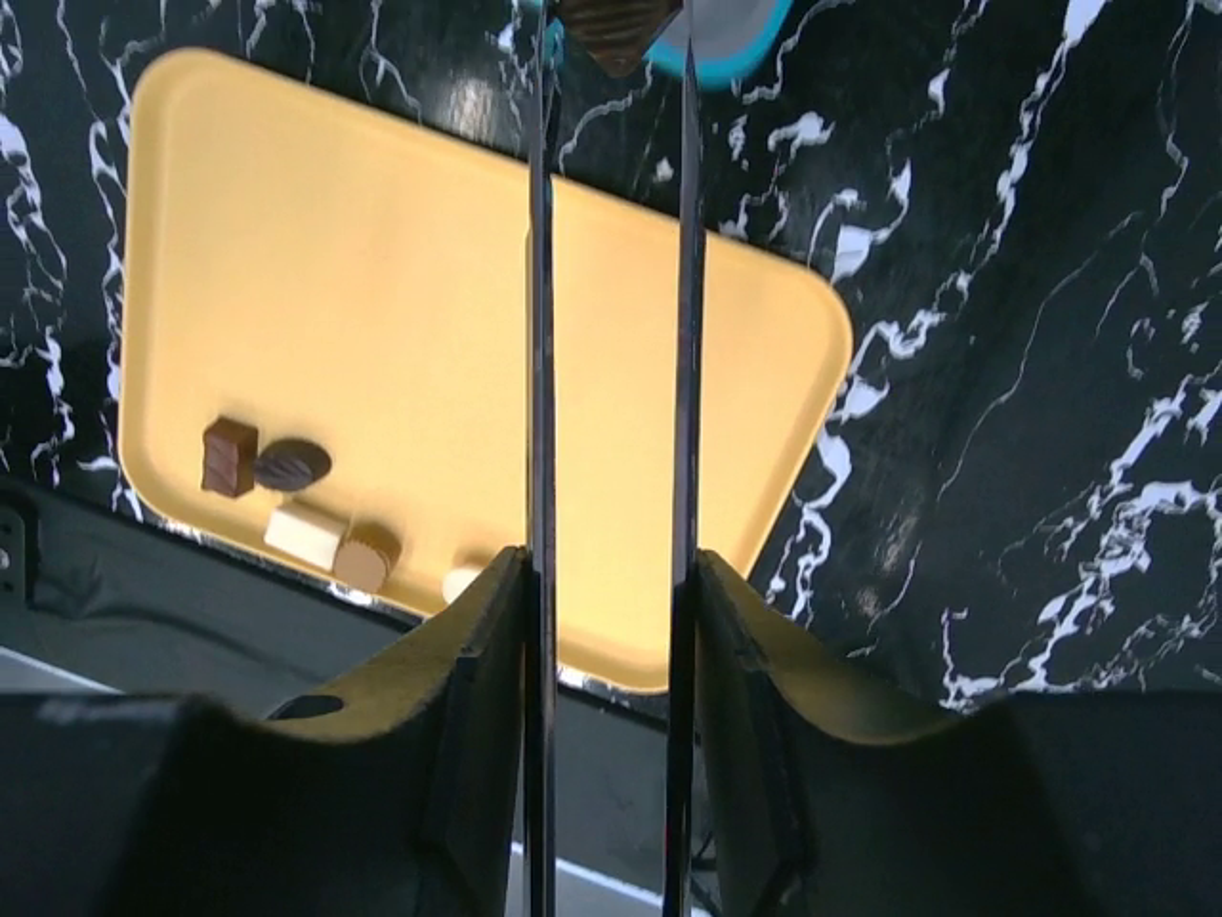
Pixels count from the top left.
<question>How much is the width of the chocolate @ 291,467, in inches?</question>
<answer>1.4</answer>
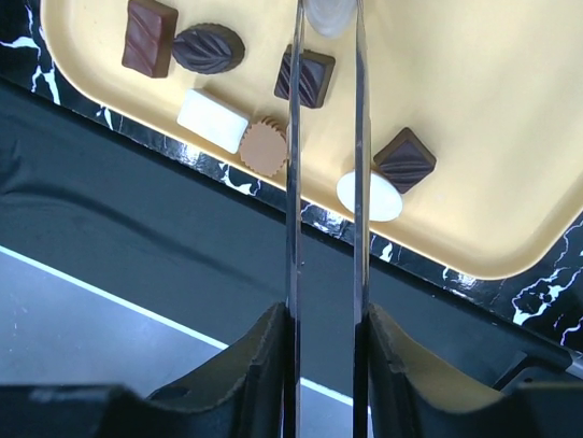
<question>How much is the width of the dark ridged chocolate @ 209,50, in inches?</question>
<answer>0.9</answer>
